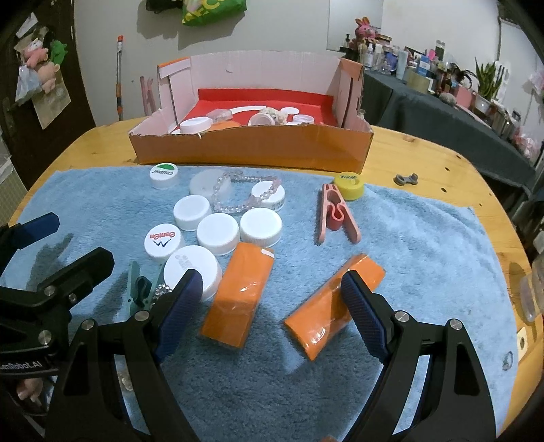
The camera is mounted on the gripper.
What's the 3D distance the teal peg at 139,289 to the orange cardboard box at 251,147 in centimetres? roughly 14.6 cm
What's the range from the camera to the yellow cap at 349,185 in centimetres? Approximately 16.5 cm.
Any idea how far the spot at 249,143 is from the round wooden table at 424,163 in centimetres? Best guess: 24.1 cm.
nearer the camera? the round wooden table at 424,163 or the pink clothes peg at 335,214 Closer: the pink clothes peg
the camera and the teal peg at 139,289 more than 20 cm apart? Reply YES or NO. NO
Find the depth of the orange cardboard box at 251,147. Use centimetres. Roughly 18.1 cm from the viewpoint.
